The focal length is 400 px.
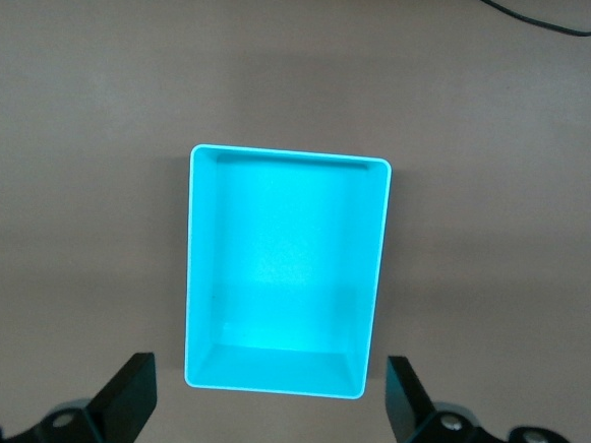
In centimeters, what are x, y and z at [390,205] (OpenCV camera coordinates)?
(13.1, -2.2, 54.4)

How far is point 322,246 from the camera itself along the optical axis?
21.83 inches

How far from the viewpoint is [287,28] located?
20.08 inches

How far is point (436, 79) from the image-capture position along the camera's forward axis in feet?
1.69

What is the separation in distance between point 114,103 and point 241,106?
0.566 ft

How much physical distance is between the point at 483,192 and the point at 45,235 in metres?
0.62

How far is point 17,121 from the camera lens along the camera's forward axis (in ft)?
1.77

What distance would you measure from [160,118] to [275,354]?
36.7 cm

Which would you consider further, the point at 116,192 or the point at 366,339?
the point at 116,192

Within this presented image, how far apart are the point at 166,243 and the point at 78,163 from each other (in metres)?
0.16

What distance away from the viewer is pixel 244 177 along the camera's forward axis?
54.1cm

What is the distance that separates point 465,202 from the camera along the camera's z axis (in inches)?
21.30

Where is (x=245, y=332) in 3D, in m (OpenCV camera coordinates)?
(-0.073, 0.163, 0.578)

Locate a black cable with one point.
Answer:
(538, 22)

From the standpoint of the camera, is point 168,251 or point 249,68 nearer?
point 249,68

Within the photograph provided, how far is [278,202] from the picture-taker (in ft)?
1.79

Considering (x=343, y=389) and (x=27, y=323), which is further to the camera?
(x=27, y=323)

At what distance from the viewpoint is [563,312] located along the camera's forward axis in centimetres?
56.3
